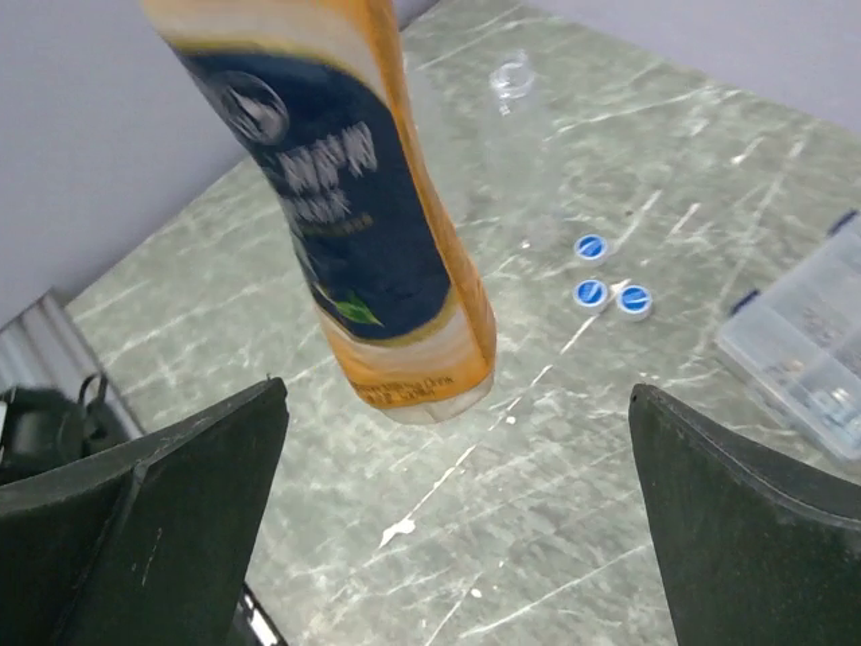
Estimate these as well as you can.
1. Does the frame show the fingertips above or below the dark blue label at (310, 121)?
In the frame, the fingertips are below the dark blue label at (310, 121).
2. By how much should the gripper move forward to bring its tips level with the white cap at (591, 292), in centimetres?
Roughly 29.2 cm ahead of the tips.
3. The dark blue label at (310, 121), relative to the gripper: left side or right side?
Looks like left.
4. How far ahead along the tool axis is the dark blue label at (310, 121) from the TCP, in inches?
Looks like 2.1 in.
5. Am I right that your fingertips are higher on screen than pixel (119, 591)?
Yes.
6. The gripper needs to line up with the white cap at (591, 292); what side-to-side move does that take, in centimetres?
Roughly 11.1 cm to the right.
